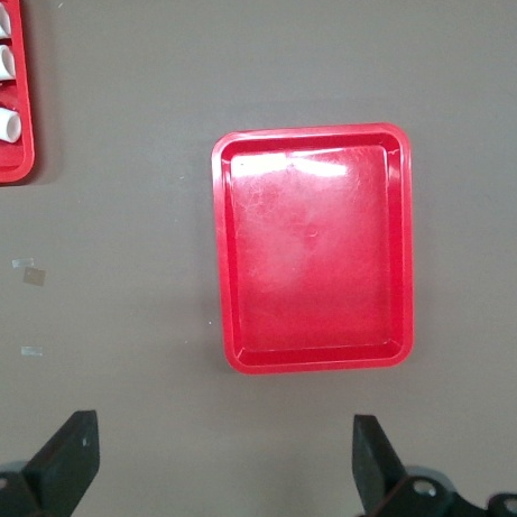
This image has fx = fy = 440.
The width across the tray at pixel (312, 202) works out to 10.3in.
